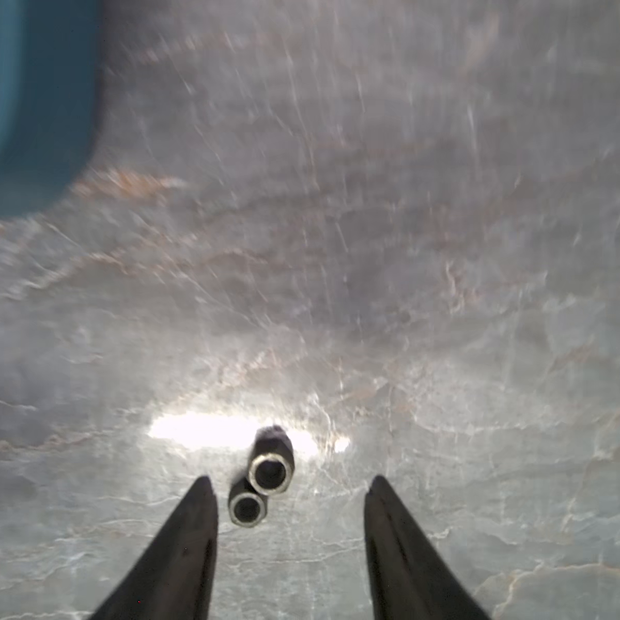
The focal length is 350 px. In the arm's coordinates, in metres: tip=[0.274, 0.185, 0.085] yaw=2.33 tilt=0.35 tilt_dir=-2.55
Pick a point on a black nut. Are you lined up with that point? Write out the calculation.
Black nut: at (273, 459)
Where the gripper would land: (278, 397)
Error right in the picture ≈ -0.002 m
Error up in the picture ≈ -0.027 m
Picture right, in the arm's axes = (cos(yaw), sin(yaw)) = (cos(2.33), sin(2.33)) = (-0.688, 0.725)
Picture up, in the arm's axes = (-sin(yaw), cos(yaw)) = (-0.725, -0.688)
Move = error right * picture right + error up * picture up = -0.002 * (-0.688, 0.725) + (-0.027) * (-0.725, -0.688) = (0.021, 0.017) m
Target = tip + move = (0.274, 0.185) + (0.021, 0.017) = (0.295, 0.202) m
Distance to move = sqrt(0.021^2 + 0.017^2) = 0.027 m
Lined up (within 0.02 m)? 0.027 >= 0.02, so no
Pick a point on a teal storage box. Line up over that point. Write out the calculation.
Teal storage box: at (21, 156)
Where the gripper would land: (278, 397)
Error right in the picture ≈ -0.077 m
Error up in the picture ≈ 0.089 m
Picture right, in the arm's axes = (cos(yaw), sin(yaw)) = (cos(2.33), sin(2.33)) = (-0.688, 0.725)
Picture up, in the arm's axes = (-sin(yaw), cos(yaw)) = (-0.725, -0.688)
Move = error right * picture right + error up * picture up = -0.077 * (-0.688, 0.725) + 0.089 * (-0.725, -0.688) = (-0.012, -0.117) m
Target = tip + move = (0.274, 0.185) + (-0.012, -0.117) = (0.262, 0.068) m
Distance to move = sqrt((-0.012)^2 + (-0.117)^2) = 0.118 m
Already lined up (within 0.02 m)? 0.118 >= 0.02, so no
